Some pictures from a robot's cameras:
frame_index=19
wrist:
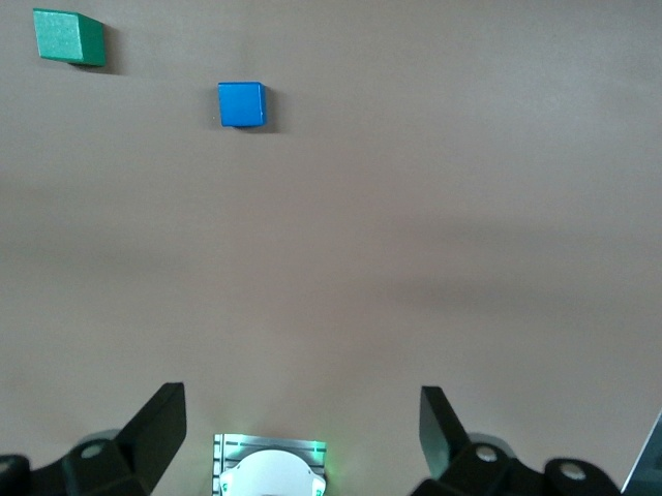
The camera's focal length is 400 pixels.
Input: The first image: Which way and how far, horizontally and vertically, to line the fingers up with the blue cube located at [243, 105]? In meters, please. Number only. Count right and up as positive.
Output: (-0.092, 0.192)
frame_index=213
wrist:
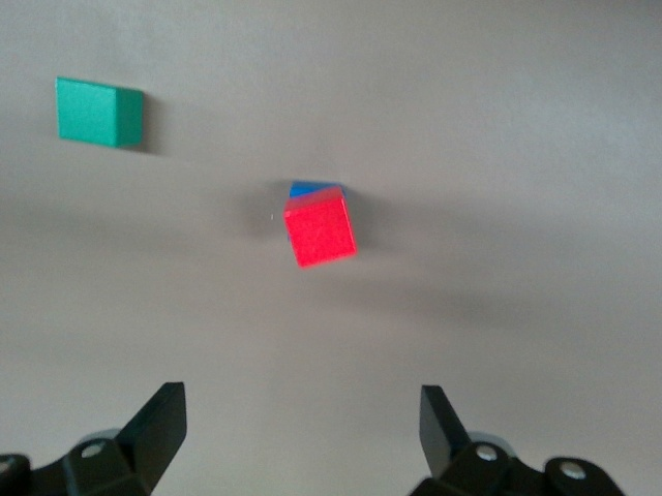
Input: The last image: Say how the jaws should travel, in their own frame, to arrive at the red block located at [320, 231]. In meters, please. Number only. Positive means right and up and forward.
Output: (0.002, 0.055, 0.165)
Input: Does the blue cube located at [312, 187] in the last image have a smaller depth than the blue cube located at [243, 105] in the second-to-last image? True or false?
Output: True.
